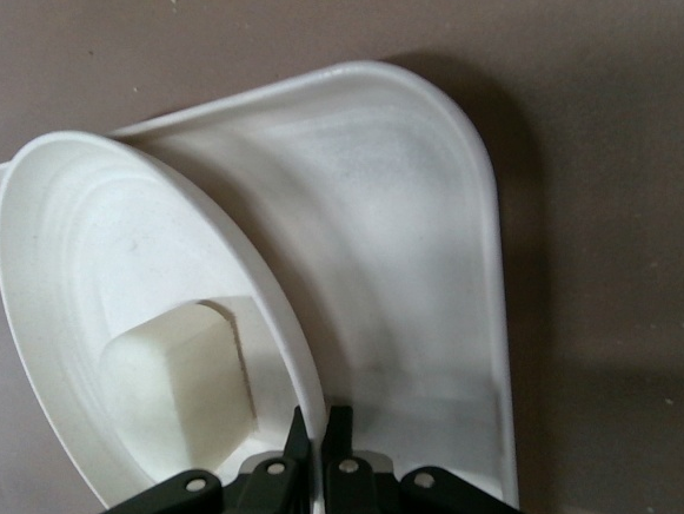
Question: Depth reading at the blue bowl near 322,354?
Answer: Not in view.

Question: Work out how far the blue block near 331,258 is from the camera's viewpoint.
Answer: Blue block not visible.

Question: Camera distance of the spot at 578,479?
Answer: 12.5 cm.

